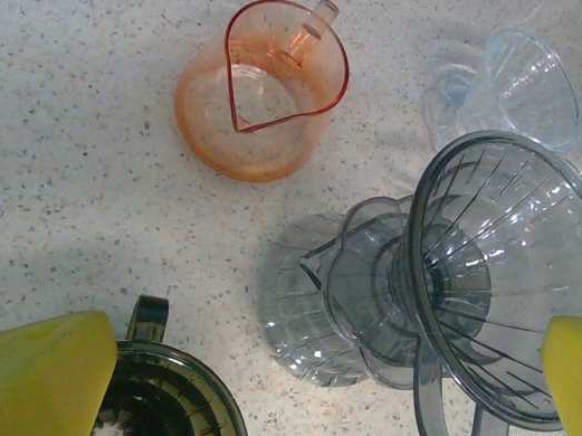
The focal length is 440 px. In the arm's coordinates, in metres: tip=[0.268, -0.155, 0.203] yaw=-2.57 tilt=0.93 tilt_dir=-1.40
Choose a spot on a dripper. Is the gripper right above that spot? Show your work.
Dripper: at (460, 267)
Where the gripper would land: (175, 337)
Error right in the picture ≈ 0.108 m
Error up in the picture ≈ 0.033 m
Picture right, in the arm's axes = (cos(yaw), sin(yaw)) = (cos(-2.57), sin(-2.57)) = (-0.841, -0.541)
Picture up, in the arm's axes = (-sin(yaw), cos(yaw)) = (0.541, -0.841)
Move = error right × picture right + error up × picture up = 0.108 × (-0.841, -0.541) + 0.033 × (0.541, -0.841) = (-0.073, -0.086) m
New position = tip + move = (0.268, -0.155) + (-0.073, -0.086) = (0.195, -0.241) m
Distance to move = √((-0.073)² + (-0.086)²) = 0.113 m
Lined up (within 0.02 m)? 0.113 ≥ 0.02, so no
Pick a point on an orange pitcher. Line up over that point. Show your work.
Orange pitcher: at (257, 94)
Where the gripper would land: (175, 337)
Error right in the picture ≈ 0.038 m
Error up in the picture ≈ 0.173 m
Picture right, in the arm's axes = (cos(yaw), sin(yaw)) = (cos(-2.57), sin(-2.57)) = (-0.841, -0.541)
Picture up, in the arm's axes = (-sin(yaw), cos(yaw)) = (0.541, -0.841)
Move = error right × picture right + error up × picture up = 0.038 × (-0.841, -0.541) + 0.173 × (0.541, -0.841) = (0.062, -0.166) m
New position = tip + move = (0.268, -0.155) + (0.062, -0.166) = (0.330, -0.321) m
Distance to move = √(0.062² + (-0.166)²) = 0.177 m
Lined up already (within 0.02 m)? 0.177 ≥ 0.02, so no
